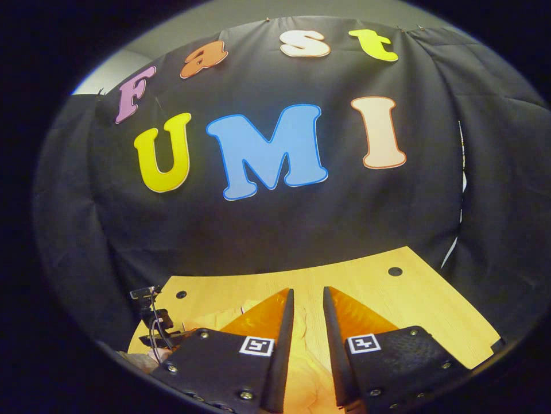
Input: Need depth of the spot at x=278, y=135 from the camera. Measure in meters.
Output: 0.554 m
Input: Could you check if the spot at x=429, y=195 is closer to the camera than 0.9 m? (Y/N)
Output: Y
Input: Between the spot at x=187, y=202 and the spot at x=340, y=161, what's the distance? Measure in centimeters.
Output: 56.8 cm
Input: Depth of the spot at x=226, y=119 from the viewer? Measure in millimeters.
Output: 544 mm
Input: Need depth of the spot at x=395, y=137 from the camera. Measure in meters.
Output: 0.507 m
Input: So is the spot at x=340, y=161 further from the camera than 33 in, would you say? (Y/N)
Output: N
